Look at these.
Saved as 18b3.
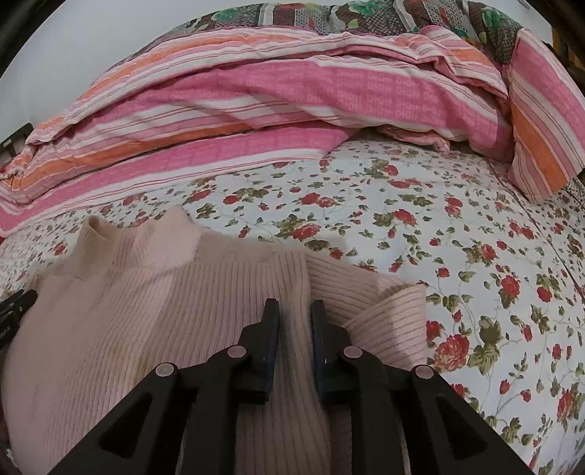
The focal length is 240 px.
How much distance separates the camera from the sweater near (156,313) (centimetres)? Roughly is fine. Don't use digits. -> twelve centimetres
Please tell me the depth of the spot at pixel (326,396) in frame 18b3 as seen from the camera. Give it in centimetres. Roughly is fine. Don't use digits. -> six centimetres
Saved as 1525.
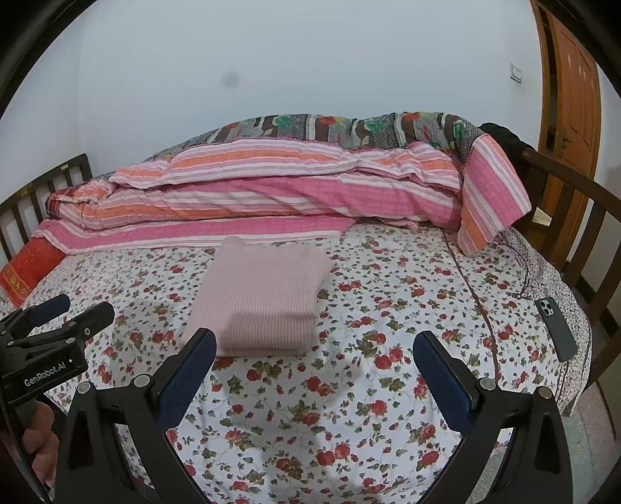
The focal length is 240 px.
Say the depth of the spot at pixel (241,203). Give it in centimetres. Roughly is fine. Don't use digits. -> fifty-eight centimetres
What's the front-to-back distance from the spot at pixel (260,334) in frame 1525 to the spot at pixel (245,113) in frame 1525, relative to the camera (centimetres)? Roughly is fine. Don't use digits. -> thirty-eight centimetres
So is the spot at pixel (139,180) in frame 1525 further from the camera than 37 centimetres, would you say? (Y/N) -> Y
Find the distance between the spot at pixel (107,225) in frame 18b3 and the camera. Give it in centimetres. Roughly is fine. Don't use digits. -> nineteen centimetres
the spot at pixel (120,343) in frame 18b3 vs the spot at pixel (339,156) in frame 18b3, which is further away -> the spot at pixel (339,156) in frame 18b3
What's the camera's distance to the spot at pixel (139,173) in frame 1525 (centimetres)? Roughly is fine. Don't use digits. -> fifty-six centimetres
